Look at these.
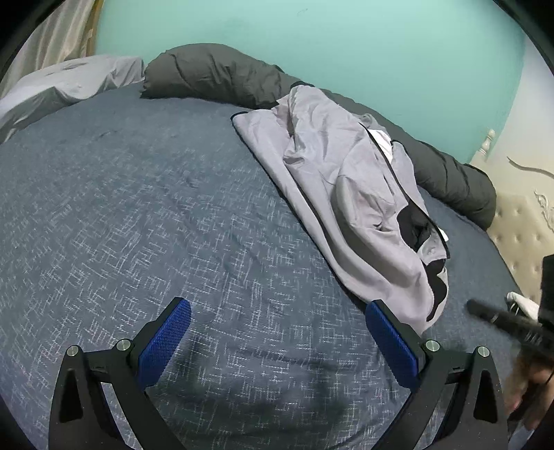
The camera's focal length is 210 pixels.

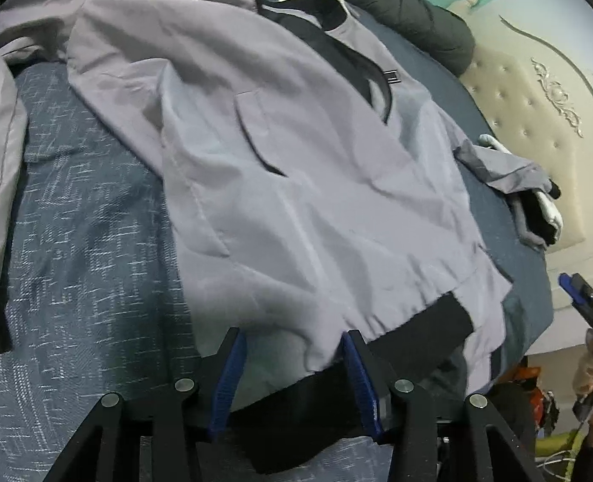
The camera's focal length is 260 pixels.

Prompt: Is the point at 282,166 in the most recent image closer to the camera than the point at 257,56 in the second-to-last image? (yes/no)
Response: Yes

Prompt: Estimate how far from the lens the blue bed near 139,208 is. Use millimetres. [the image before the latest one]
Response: Approx. 215 mm

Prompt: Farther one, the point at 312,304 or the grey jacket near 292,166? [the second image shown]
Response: The grey jacket near 292,166

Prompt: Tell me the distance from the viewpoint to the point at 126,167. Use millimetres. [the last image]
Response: Approx. 140 mm

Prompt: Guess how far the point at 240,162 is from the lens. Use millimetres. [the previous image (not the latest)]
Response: Approx. 368 mm

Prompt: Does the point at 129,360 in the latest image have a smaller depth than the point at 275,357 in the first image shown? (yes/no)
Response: Yes

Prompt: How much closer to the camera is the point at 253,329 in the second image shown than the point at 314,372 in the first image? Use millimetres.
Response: 42 mm

